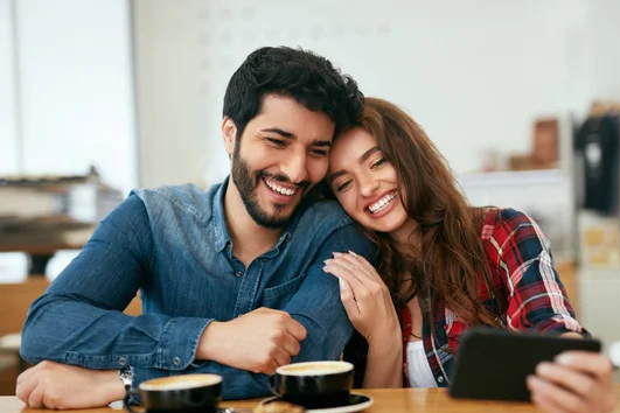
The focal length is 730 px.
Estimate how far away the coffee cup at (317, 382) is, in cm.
103.2
